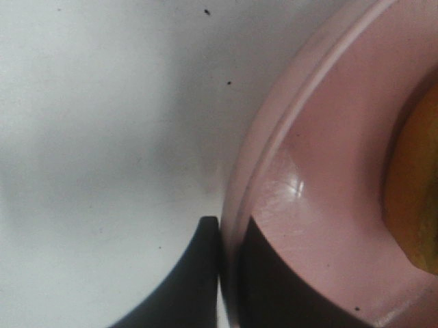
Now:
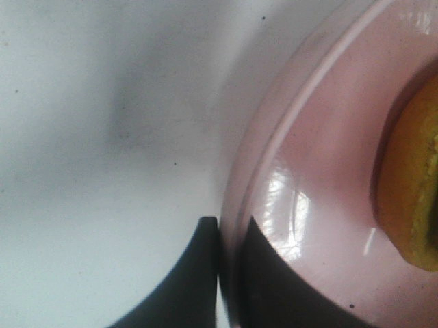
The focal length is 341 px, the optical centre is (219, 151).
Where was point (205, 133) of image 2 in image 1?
[170, 219]
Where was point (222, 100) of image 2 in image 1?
[182, 184]
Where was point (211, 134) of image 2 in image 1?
[177, 219]
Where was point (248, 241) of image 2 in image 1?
on the gripper
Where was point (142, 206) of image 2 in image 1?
[118, 299]
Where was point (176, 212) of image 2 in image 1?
hidden
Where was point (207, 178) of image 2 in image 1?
hidden
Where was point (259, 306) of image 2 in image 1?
on the gripper
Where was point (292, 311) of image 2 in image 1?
on the gripper
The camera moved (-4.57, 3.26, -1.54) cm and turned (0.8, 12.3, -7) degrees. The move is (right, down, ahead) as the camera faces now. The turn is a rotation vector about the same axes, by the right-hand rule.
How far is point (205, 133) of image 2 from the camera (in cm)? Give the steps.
In image 1: (170, 219)
Lens distortion: small
With the camera's turn undone = (170, 219) rotated by (-0.8, -12.3, 7) degrees = (83, 217)
Parallax in x = 83 - 205 = -122 px
Pixels from centre = 83 - 219 = -136 px
Depth = (focal length · move right - pixels from centre · move ahead) / parallax = (341 · (-4.57) - (-136) · (-1.54)) / (-122) = (-1558.37 - 209.44) / (-122) = -1767.81 / (-122) = 14.5 cm
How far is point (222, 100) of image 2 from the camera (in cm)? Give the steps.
In image 1: (182, 184)
Lens distortion: small
With the camera's turn undone = (182, 184) rotated by (-0.8, -12.3, 7) degrees = (101, 181)
Parallax in x = 101 - 222 = -121 px
Pixels from centre = 101 - 219 = -118 px
Depth = (focal length · move right - pixels from centre · move ahead) / parallax = (341 · (-4.57) - (-118) · (-1.54)) / (-121) = (-1558.37 - 181.72) / (-121) = -1740.09 / (-121) = 14.4 cm
